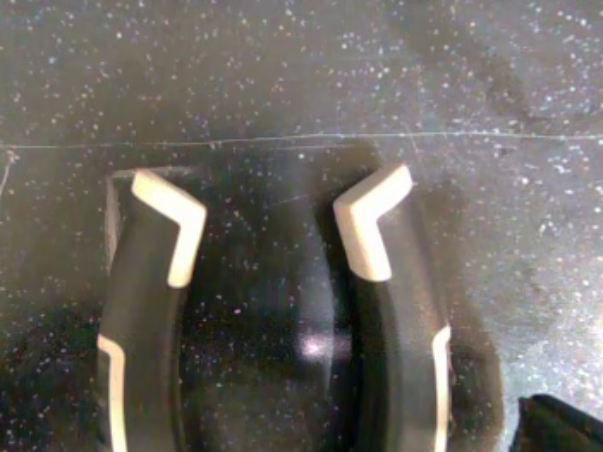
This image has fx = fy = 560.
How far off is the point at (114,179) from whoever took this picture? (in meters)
0.092 m.

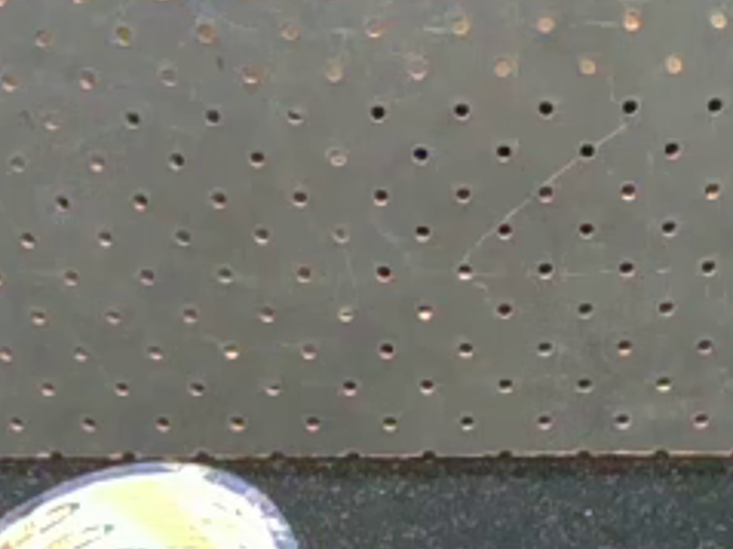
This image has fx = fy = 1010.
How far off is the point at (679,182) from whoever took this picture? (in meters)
0.298 m.

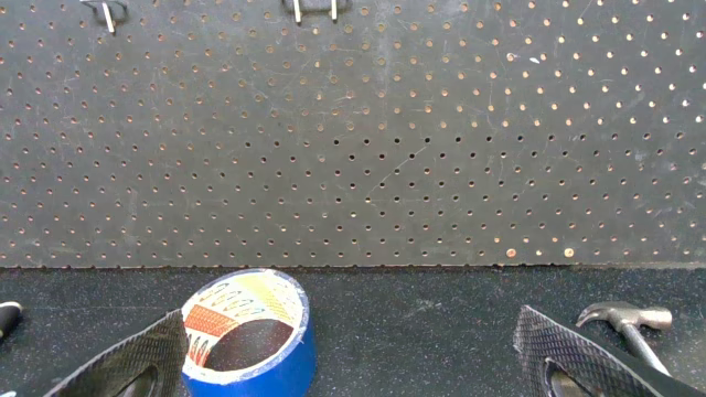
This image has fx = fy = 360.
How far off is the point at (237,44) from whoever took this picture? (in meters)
0.284 m.

